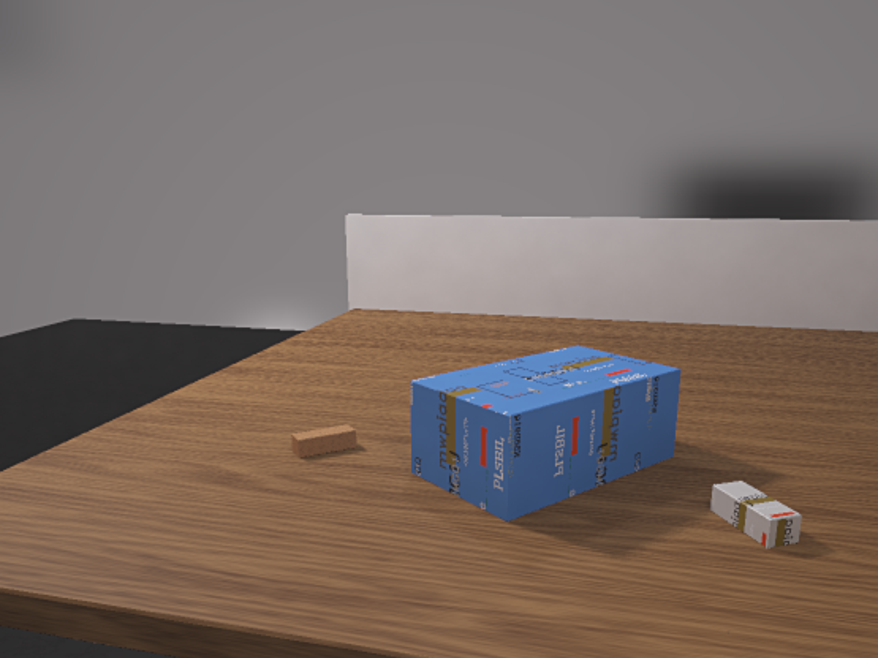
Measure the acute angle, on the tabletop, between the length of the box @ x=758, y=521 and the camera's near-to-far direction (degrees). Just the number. 17
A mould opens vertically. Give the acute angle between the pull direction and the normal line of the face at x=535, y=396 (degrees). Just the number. 0
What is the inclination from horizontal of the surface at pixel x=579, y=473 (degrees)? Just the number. 90
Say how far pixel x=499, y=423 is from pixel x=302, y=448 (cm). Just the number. 23.0
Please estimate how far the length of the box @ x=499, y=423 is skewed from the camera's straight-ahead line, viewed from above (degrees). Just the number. 52
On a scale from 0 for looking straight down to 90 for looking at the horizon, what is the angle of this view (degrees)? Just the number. 78
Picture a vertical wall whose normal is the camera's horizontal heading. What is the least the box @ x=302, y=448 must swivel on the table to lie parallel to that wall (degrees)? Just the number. 28
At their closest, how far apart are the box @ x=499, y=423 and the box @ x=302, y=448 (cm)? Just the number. 8.7
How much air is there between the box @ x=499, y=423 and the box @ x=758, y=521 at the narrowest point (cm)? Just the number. 8.8
